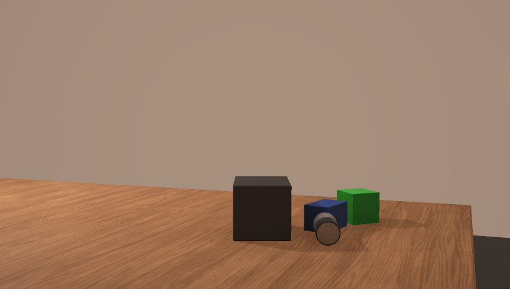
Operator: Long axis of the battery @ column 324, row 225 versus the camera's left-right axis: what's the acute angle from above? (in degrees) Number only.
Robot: 87
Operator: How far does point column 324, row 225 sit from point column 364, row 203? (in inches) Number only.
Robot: 5
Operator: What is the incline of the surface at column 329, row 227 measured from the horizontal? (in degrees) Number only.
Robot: 90
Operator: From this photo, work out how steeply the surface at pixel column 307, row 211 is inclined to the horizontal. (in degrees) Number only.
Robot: 90
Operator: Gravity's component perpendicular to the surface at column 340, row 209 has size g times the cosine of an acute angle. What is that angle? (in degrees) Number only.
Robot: 90
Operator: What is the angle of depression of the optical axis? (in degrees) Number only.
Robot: 4
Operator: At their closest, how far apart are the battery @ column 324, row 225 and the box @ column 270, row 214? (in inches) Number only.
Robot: 1
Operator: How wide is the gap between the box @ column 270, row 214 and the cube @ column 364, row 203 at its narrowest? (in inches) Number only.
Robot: 3
